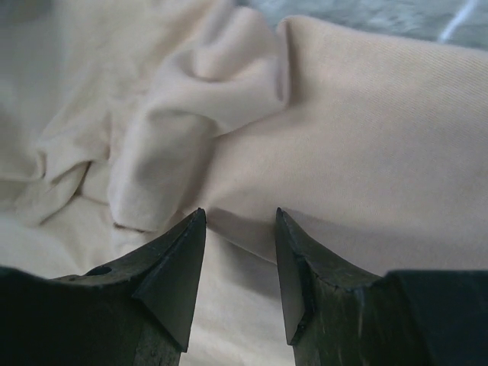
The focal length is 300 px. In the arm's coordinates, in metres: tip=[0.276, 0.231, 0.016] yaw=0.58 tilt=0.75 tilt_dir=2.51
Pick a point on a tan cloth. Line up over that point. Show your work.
Tan cloth: at (185, 107)
Going straight down, the gripper lands at: (242, 216)
Offset right in the image ≈ -0.020 m
Offset up in the image ≈ 0.054 m
Image right, in the arm's axes = (cos(yaw), sin(yaw)) = (cos(0.58), sin(0.58)) = (0.836, 0.548)
Image up, in the arm's axes = (-sin(yaw), cos(yaw)) = (-0.548, 0.836)
Move = offset right · image right + offset up · image up = -0.020 · (0.836, 0.548) + 0.054 · (-0.548, 0.836) = (-0.046, 0.034) m
New position = tip + move = (0.276, 0.231) + (-0.046, 0.034) = (0.230, 0.265) m
Length of the move = √((-0.046)² + 0.034²) = 0.057 m
Lined up already (within 0.02 m)? 0.057 ≥ 0.02, so no
